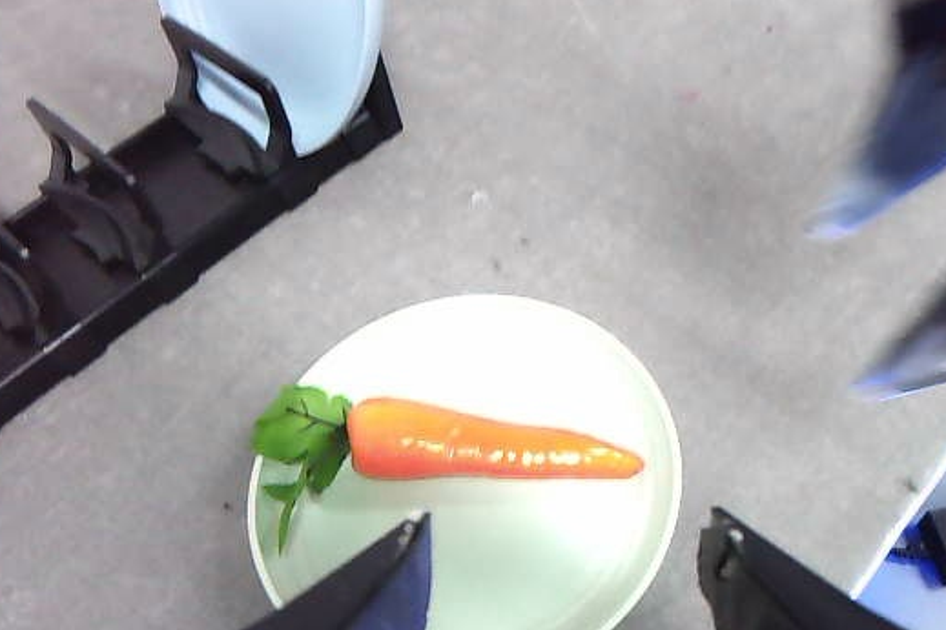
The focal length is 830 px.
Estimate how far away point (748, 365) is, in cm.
43.9
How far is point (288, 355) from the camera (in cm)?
46.2
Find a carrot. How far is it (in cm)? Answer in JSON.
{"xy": [400, 437], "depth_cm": 39.3}
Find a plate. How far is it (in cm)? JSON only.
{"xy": [545, 561], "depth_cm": 38.6}
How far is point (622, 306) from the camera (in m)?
0.47
